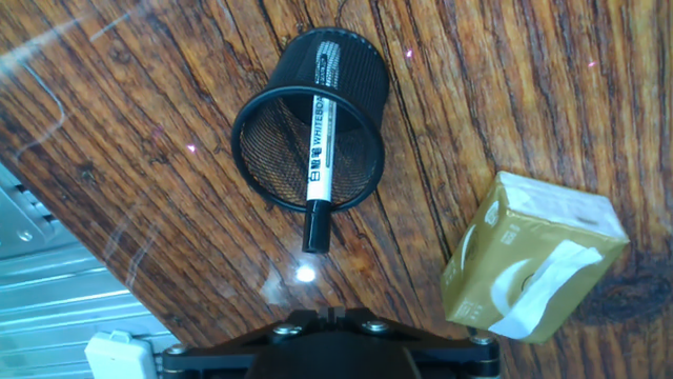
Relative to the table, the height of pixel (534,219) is 5cm.
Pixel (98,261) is 0cm above the table.
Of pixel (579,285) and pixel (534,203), pixel (579,285) is higher.
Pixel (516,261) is 6cm above the table.
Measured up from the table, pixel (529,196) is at 3cm.
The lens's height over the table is 31cm.
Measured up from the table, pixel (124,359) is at 2cm.
